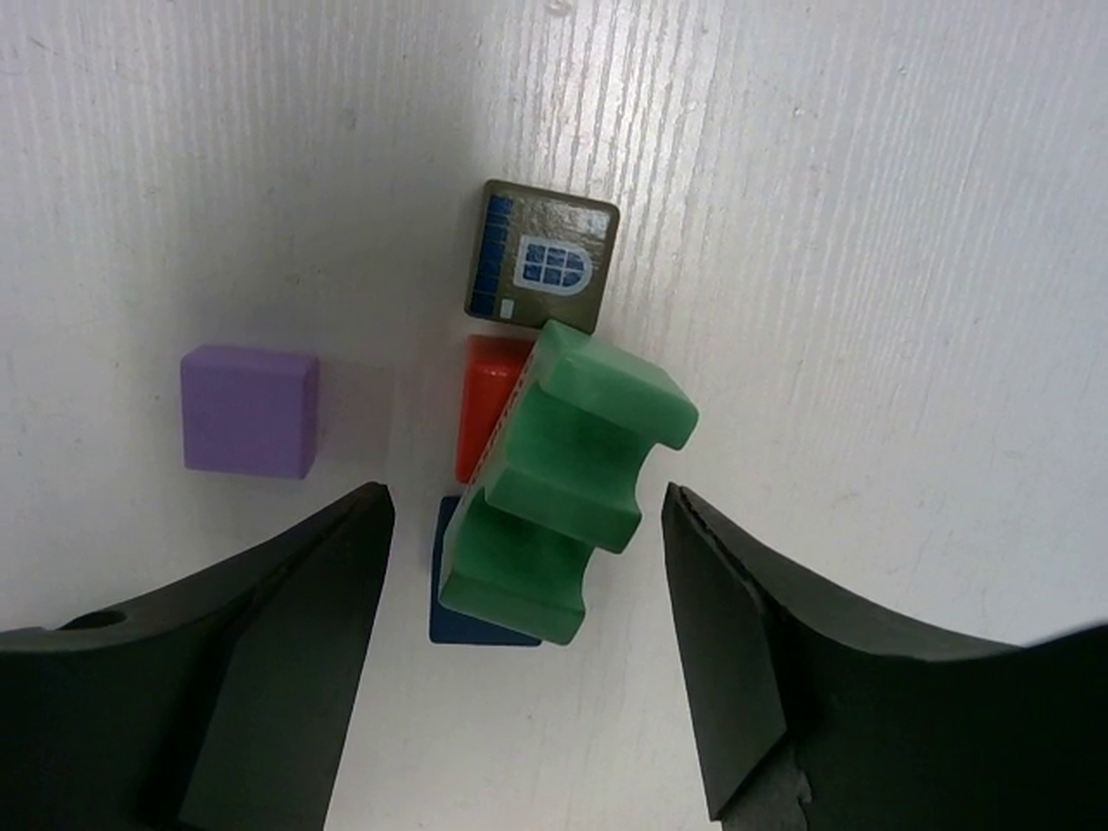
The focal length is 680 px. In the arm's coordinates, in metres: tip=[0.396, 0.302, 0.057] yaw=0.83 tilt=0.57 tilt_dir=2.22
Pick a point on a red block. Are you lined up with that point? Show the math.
Red block: at (490, 407)
Going straight down, the gripper lands at: (525, 501)
Offset right in the picture ≈ -0.008 m
Offset up in the picture ≈ 0.017 m
Picture right, in the arm's axes = (cos(yaw), sin(yaw)) = (cos(0.83), sin(0.83)) = (0.675, 0.738)
Picture up, in the arm's axes = (-sin(yaw), cos(yaw)) = (-0.738, 0.675)
Move = offset right × picture right + offset up × picture up = -0.008 × (0.675, 0.738) + 0.017 × (-0.738, 0.675) = (-0.018, 0.006) m
Goal = tip + move = (0.396, 0.302) + (-0.018, 0.006) = (0.378, 0.308) m
Length of the move = √((-0.018)² + 0.006²) = 0.019 m
Lined up (within 0.02 m)? 0.019 < 0.02, so yes
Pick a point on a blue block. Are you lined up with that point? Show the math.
Blue block: at (452, 627)
Going straight down, the gripper lands at: (525, 501)
Offset right in the picture ≈ -0.018 m
Offset up in the picture ≈ -0.042 m
Picture right, in the arm's axes = (cos(yaw), sin(yaw)) = (cos(0.83), sin(0.83)) = (0.675, 0.738)
Picture up, in the arm's axes = (-sin(yaw), cos(yaw)) = (-0.738, 0.675)
Move = offset right × picture right + offset up × picture up = -0.018 × (0.675, 0.738) + (-0.042) × (-0.738, 0.675) = (0.019, -0.042) m
Goal = tip + move = (0.396, 0.302) + (0.019, -0.042) = (0.415, 0.260) m
Length of the move = √(0.019² + (-0.042)²) = 0.046 m
Lined up (within 0.02 m)? 0.046 ≥ 0.02, so no
